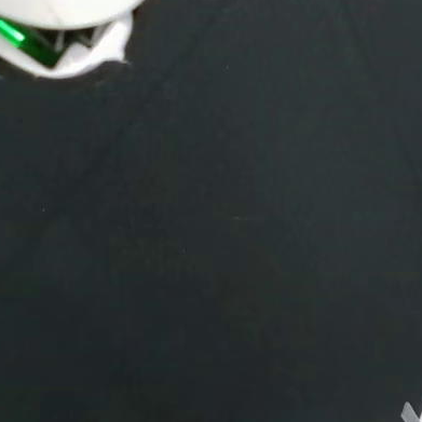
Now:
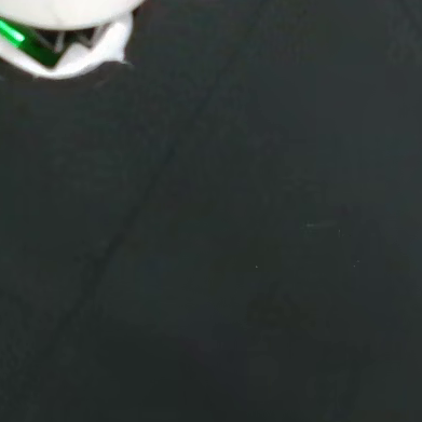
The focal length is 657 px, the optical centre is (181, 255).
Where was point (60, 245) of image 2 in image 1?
[4, 205]
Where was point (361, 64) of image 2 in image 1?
[305, 72]
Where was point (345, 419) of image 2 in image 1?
[243, 399]
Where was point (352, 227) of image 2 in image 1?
[275, 224]
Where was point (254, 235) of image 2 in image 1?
[186, 220]
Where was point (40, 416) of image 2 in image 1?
out of view
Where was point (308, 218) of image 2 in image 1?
[237, 211]
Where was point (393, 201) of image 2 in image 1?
[314, 205]
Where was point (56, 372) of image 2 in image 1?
out of view
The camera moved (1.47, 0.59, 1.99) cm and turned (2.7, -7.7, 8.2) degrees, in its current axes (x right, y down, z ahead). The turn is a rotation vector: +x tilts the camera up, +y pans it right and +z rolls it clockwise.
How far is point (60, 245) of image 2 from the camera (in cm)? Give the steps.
Match in image 1: (4, 205)
Lens distortion: small
With the camera's turn undone = (4, 205) rotated by (-2.7, 7.7, -8.2) degrees = (93, 256)
Disparity in x = 93 - 60 = 33 px
Pixels from centre = 93 - 181 = -88 px
Depth = (focal length * move right - pixels from centre * move ahead) / disparity = (657 * 1.47 - (-88) * 1.99) / 33 = (965.79 - (-175.12)) / 33 = 1140.91 / 33 = 34.6 cm
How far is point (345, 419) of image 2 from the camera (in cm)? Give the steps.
Match in image 1: (243, 399)
Lens distortion: small
With the camera's turn undone = (243, 399) rotated by (-2.7, 7.7, -8.2) degrees = (358, 418)
Disparity in x = 358 - 345 = 13 px
Pixels from centre = 358 - 181 = 177 px
Depth = (focal length * move right - pixels from centre * move ahead) / disparity = (657 * 1.47 - 177 * 1.99) / 13 = (965.79 - 352.23) / 13 = 613.56 / 13 = 47.2 cm
